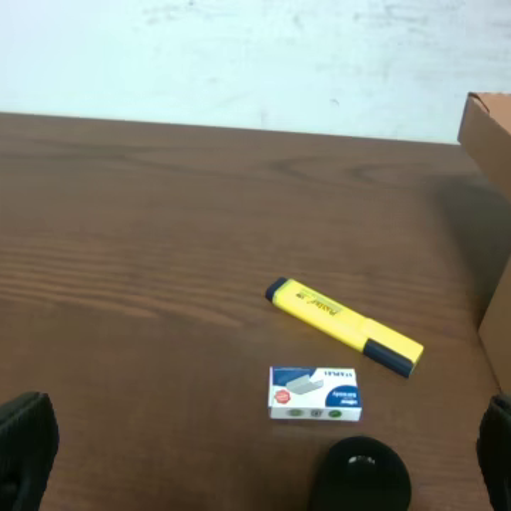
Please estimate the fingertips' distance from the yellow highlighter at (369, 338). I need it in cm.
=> 22.3
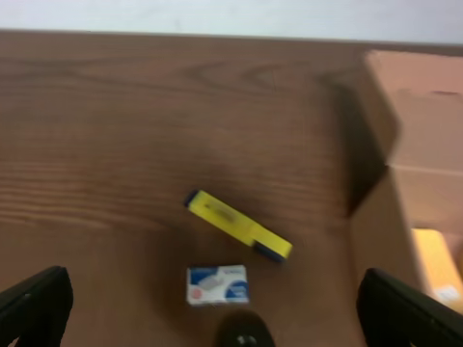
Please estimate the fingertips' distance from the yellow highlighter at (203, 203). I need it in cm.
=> 23.2
